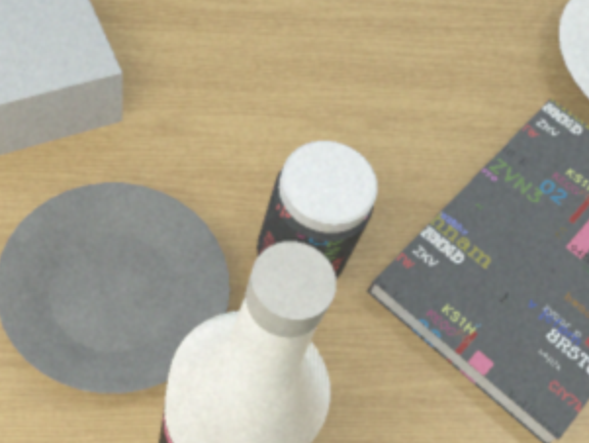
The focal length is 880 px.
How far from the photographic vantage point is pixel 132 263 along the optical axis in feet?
2.055

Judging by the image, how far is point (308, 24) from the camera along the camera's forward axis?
2.529ft

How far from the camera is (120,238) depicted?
2.082 feet

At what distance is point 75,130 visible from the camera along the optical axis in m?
0.670

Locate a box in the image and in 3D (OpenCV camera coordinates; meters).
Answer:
[24, 51], at (-0.194, -0.122, 0.630)

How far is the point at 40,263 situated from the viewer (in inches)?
23.94

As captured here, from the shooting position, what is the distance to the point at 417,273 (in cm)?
64.8

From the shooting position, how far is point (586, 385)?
628 millimetres
